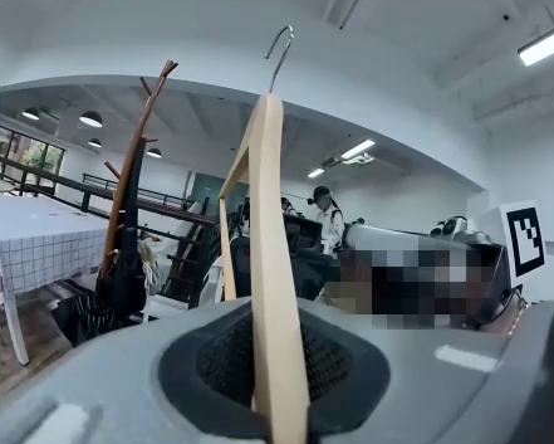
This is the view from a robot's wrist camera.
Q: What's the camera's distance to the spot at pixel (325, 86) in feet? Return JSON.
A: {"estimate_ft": 5.0}
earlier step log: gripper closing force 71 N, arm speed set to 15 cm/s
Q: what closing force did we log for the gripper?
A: 71 N
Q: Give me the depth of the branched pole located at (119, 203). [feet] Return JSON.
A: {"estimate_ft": 2.0}
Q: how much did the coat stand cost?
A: Can't tell from a photo.
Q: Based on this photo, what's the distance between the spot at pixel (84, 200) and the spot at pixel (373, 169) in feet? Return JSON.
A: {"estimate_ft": 18.9}
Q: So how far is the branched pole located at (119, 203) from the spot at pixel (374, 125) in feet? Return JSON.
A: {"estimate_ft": 6.7}
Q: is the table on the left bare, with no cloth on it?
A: No, it's covered with a white checked cloth.
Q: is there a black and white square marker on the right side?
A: Yes, there's a black and white marker panel at the right.
